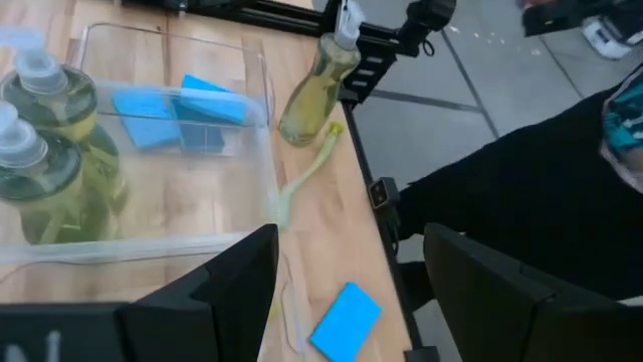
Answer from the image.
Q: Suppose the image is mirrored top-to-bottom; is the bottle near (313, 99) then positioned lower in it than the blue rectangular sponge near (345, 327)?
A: yes
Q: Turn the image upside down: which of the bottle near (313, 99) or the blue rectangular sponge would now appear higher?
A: the blue rectangular sponge
